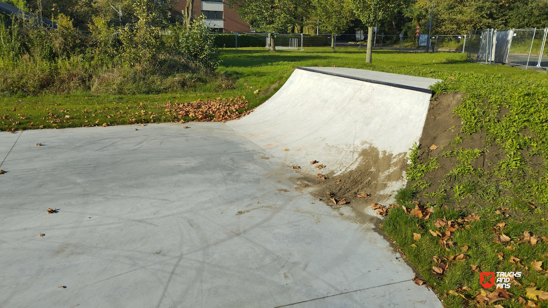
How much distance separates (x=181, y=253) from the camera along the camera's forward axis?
3754 mm

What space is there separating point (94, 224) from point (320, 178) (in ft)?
10.7

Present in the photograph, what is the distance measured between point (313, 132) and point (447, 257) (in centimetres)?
425

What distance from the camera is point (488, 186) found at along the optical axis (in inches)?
176

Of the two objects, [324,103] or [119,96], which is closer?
[324,103]

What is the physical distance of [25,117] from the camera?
8.95 meters

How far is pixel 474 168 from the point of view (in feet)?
15.4

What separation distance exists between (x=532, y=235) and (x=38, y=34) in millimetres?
15925

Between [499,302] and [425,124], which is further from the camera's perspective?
[425,124]

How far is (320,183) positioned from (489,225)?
7.70 feet

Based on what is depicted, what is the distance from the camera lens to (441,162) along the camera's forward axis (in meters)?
4.98

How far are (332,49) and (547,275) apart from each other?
3615cm

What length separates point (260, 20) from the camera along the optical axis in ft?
98.6

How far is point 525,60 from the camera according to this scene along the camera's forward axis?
18703 mm

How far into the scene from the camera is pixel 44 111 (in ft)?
31.7

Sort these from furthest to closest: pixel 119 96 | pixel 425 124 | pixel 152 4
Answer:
1. pixel 152 4
2. pixel 119 96
3. pixel 425 124

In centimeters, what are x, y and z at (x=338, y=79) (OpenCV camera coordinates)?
(155, -179, 866)

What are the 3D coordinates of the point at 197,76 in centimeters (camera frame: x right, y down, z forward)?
(-298, -299, 1392)

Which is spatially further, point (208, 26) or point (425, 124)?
point (208, 26)

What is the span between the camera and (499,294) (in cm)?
306

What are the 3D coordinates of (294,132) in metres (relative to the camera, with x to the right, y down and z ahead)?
(0.45, -0.48, 7.93)

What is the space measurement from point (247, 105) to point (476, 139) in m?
7.24

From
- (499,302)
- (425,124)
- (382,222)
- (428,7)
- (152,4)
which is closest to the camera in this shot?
(499,302)
